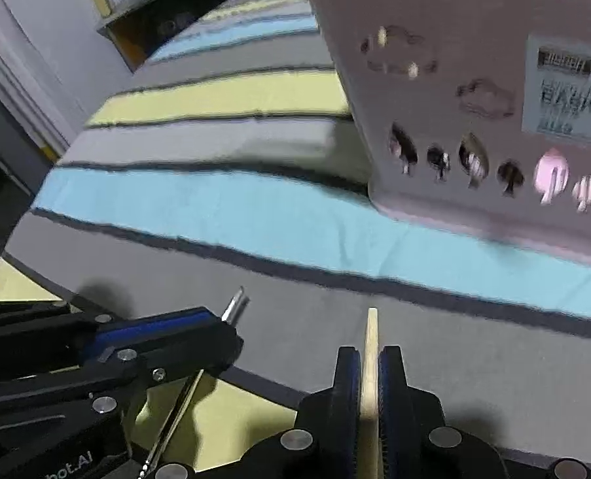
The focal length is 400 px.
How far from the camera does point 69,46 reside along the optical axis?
1.028m

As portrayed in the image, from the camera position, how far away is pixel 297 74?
270 millimetres

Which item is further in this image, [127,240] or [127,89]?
[127,89]

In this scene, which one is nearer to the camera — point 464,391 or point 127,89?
point 464,391

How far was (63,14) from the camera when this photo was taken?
3.201ft

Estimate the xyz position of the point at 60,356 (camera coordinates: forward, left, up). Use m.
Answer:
(0.133, 0.093, -0.043)

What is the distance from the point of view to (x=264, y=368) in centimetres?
15.3

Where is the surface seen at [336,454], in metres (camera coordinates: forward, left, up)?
(0.074, -0.007, -0.044)

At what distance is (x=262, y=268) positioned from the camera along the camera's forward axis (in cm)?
18.1

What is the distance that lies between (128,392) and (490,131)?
5.37 inches

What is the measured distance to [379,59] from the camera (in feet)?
0.375

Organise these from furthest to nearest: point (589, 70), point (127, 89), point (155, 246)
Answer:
point (127, 89), point (155, 246), point (589, 70)

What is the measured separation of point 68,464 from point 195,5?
4.798 ft

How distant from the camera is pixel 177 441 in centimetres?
14.8

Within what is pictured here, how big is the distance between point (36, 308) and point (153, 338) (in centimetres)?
5.9

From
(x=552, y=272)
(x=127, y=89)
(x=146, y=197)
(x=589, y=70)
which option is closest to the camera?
(x=589, y=70)

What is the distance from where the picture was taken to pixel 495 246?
5.64 inches

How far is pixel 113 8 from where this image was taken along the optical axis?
1138 millimetres

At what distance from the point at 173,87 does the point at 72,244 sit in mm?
167

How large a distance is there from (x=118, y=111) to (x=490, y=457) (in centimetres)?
41.0

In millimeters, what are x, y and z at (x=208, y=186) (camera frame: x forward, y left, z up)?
(230, 51, 31)

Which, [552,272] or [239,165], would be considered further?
[239,165]

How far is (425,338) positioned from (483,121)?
0.253ft
